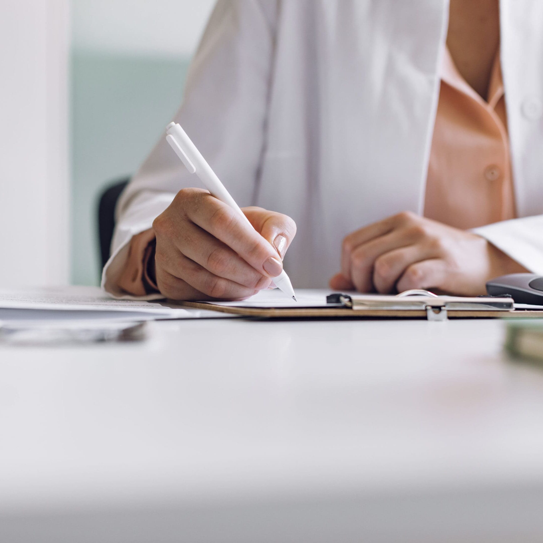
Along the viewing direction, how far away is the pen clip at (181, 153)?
That's 53.3 centimeters.
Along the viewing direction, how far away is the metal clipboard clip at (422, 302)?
That's 45.8 centimeters.
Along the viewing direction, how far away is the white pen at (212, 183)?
That's 54.1 centimeters.
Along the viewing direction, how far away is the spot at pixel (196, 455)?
That's 27.5 centimeters.
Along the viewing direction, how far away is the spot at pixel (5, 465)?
That's 26.8 centimeters.
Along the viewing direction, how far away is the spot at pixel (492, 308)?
That's 46.4 centimeters.
